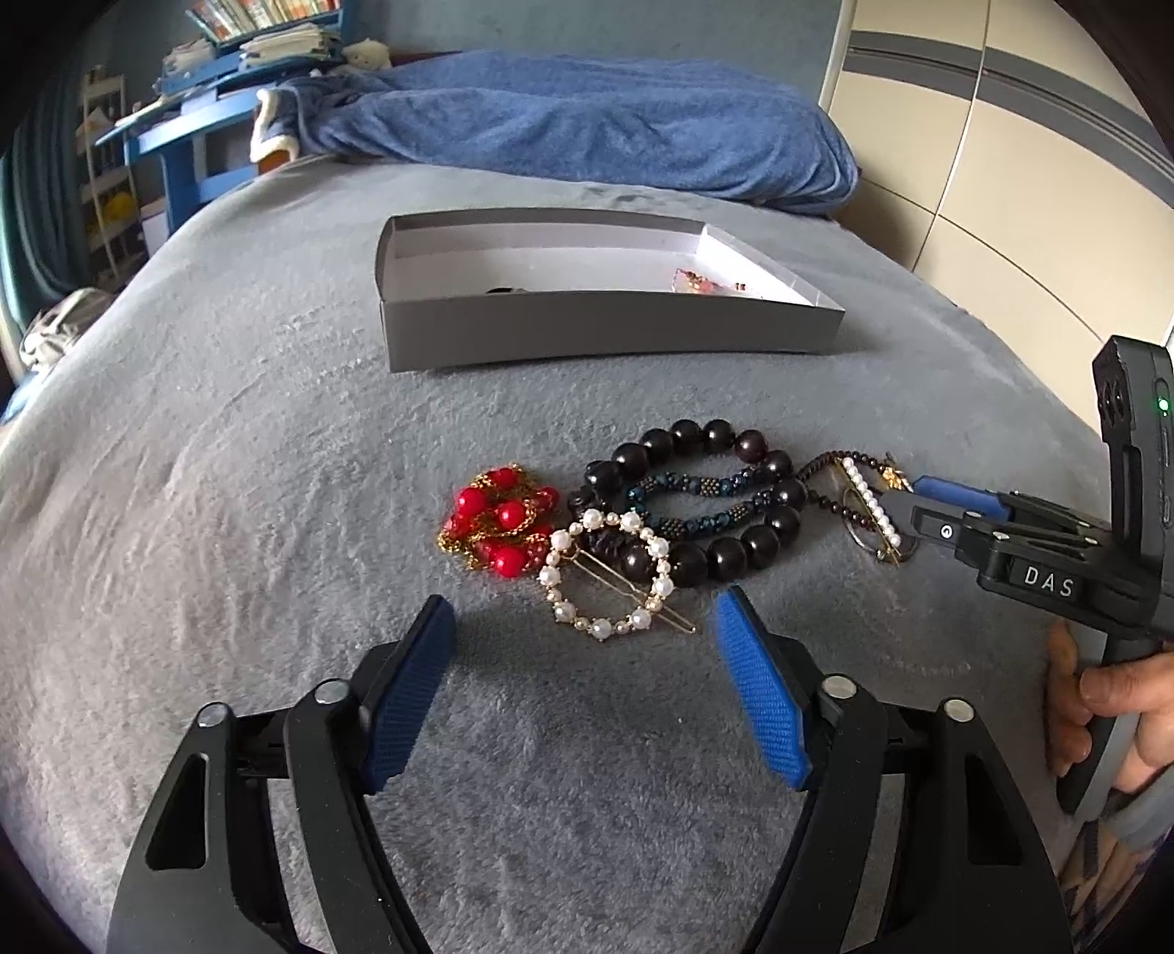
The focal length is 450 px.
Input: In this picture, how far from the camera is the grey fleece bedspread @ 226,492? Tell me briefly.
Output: The depth is 137 mm.
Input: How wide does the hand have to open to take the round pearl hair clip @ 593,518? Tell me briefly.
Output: That'd be about 38 mm.
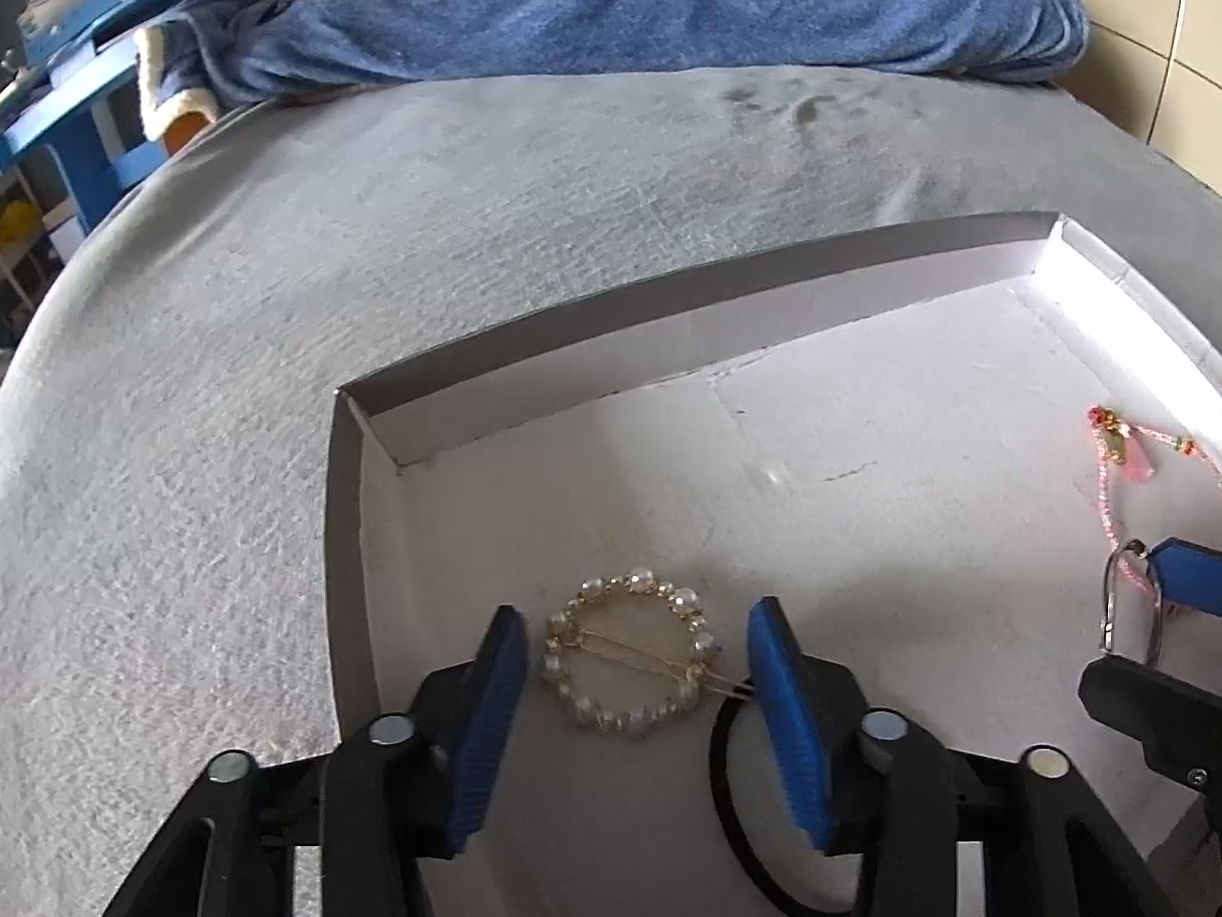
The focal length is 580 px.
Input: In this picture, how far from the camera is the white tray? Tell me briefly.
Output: The depth is 166 mm.
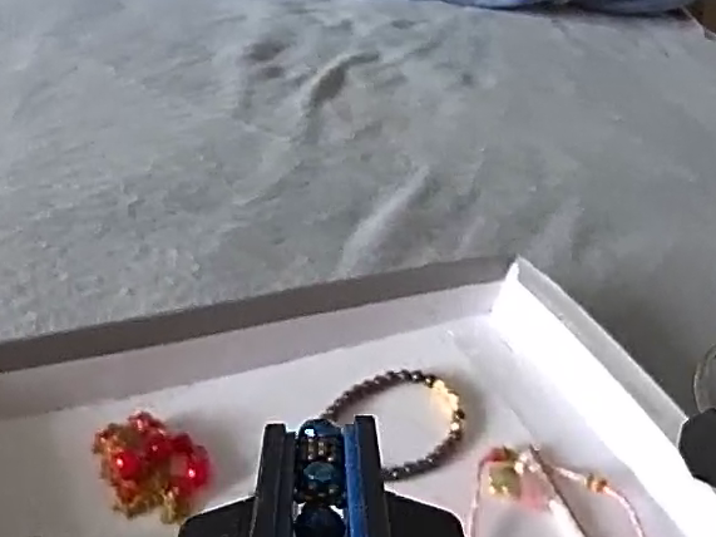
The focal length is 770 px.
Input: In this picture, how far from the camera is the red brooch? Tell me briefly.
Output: The depth is 260 mm.
